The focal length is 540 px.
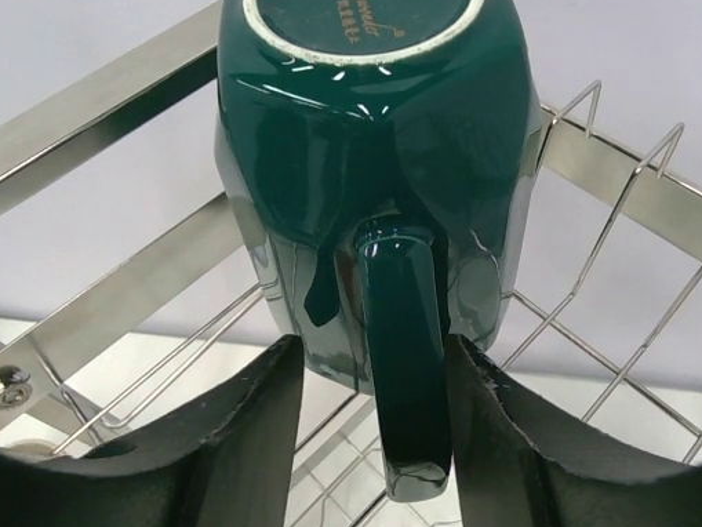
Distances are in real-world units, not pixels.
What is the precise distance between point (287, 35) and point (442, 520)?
0.40 meters

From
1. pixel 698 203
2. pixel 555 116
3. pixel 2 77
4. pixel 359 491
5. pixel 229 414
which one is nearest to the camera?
pixel 229 414

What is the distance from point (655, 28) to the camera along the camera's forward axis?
227 mm

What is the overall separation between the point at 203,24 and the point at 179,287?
0.09 meters

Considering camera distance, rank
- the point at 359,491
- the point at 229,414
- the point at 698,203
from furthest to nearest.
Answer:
the point at 359,491 > the point at 698,203 > the point at 229,414

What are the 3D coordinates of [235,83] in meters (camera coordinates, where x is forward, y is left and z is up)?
(0.101, 0.021, 0.033)

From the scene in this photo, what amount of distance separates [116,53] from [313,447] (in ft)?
1.20

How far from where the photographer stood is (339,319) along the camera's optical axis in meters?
0.13

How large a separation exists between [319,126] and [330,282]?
4.0 centimetres

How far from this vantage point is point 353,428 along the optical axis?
464 mm

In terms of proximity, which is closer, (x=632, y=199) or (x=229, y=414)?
(x=229, y=414)

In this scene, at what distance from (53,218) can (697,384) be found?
58.8 centimetres

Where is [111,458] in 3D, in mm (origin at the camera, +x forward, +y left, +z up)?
(68, 30, -24)

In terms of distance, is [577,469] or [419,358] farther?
[419,358]

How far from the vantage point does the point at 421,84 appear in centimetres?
9.4

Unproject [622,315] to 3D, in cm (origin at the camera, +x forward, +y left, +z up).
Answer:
(42.6, -22.2, -4.2)

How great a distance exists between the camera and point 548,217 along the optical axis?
13.77 inches

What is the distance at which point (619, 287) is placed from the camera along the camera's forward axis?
0.40 metres

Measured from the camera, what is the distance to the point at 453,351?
12.9 cm

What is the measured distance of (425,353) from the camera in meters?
0.12

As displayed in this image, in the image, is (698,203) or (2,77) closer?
(698,203)

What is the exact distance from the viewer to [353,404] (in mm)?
522

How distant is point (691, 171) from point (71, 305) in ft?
1.01
